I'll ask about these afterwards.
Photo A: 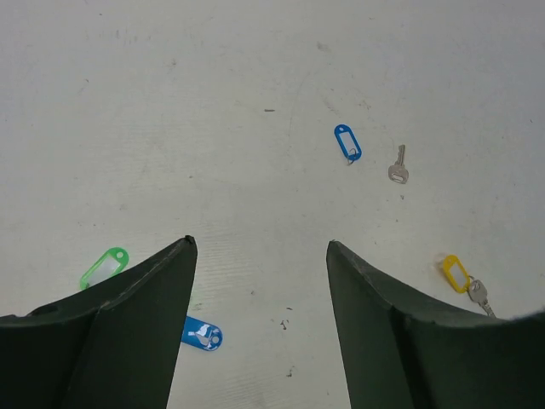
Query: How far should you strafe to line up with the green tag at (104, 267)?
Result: left: 150 mm
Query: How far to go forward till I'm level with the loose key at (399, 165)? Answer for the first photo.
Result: 216 mm
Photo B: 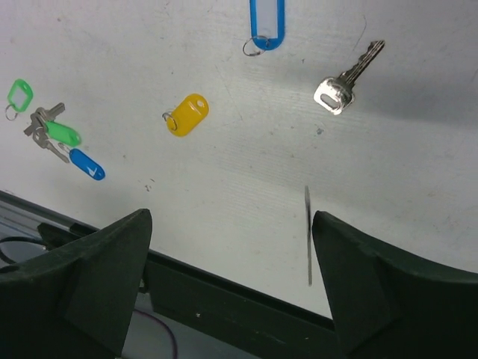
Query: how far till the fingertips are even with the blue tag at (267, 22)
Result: 120 mm
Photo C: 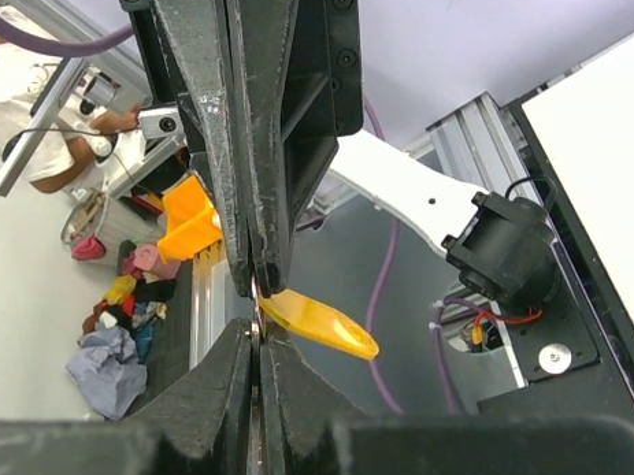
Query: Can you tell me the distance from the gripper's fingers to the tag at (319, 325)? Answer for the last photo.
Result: 19 mm
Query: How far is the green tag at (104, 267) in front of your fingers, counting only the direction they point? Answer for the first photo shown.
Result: 68 mm
